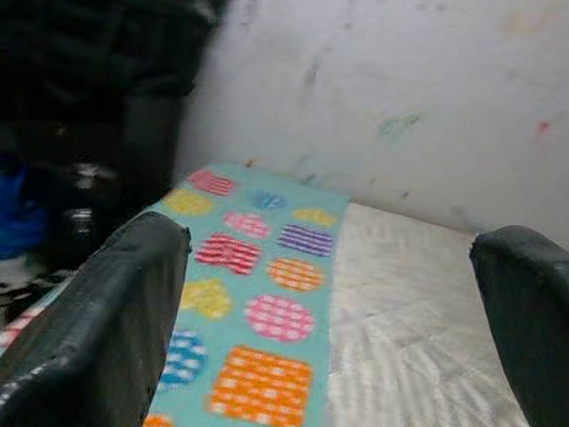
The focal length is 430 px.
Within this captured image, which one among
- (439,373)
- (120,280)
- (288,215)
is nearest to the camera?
(120,280)

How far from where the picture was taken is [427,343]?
0.82 meters

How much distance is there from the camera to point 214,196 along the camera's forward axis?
120.2 cm

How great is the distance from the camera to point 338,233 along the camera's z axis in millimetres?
1195

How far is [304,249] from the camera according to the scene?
3.475 ft

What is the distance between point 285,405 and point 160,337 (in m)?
0.59

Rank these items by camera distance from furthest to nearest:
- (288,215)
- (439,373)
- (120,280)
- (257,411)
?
1. (288,215)
2. (439,373)
3. (257,411)
4. (120,280)

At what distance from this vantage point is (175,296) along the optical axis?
9.3cm

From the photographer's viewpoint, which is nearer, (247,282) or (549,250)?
(549,250)

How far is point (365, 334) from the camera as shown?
0.80 m

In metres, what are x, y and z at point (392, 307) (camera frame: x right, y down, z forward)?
(0.227, 0.199, 0.907)

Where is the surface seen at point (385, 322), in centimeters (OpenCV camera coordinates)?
(20.1, 21.7, 85.3)

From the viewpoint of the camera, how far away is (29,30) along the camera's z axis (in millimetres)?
1064

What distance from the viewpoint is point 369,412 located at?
0.63 m

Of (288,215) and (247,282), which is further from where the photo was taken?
(288,215)

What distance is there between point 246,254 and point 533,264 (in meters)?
0.91

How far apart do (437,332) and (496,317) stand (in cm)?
83.6

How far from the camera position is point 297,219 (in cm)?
120.5

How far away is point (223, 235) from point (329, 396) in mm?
487

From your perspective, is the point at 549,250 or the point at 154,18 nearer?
the point at 549,250

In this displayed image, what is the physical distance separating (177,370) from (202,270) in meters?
0.27

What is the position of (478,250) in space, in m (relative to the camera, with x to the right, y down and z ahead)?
(0.046, 0.009, 0.102)
